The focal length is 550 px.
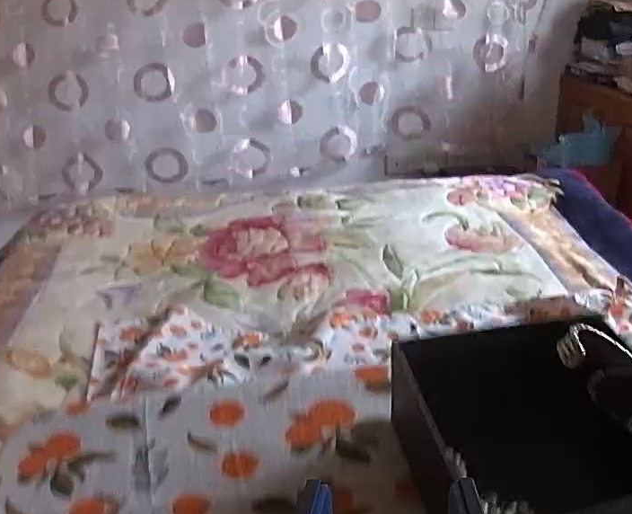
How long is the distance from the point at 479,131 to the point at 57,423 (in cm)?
207.8

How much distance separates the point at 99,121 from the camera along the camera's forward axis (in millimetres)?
1923

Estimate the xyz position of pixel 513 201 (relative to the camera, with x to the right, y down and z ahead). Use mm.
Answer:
(489, -150, 1331)

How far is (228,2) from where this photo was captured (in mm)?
1824

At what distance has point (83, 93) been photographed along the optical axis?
6.118 feet

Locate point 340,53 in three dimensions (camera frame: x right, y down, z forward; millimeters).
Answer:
(73, -764, 1972)

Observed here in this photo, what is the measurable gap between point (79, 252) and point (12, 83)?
3.710 feet

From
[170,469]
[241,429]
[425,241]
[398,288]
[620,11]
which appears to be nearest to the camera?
[170,469]

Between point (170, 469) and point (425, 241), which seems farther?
point (425, 241)

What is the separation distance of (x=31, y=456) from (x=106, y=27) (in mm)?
1860

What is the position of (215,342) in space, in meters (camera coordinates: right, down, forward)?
(-0.154, 0.127, 0.830)

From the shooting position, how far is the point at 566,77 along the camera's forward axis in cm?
206.6

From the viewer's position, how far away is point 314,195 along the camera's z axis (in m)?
1.368

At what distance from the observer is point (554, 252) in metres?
1.083

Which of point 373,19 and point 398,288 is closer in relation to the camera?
point 398,288

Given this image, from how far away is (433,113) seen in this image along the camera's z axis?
2100mm

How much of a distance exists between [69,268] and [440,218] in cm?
80.6

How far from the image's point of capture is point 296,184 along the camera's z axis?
216.6 cm

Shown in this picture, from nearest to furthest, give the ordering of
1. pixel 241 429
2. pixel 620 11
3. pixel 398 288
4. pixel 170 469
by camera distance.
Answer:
pixel 170 469, pixel 241 429, pixel 398 288, pixel 620 11

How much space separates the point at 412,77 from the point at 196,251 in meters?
1.269

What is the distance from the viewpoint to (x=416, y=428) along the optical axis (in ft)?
0.819

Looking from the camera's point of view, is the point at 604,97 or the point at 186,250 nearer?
the point at 186,250

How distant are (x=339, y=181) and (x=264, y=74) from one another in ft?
1.725
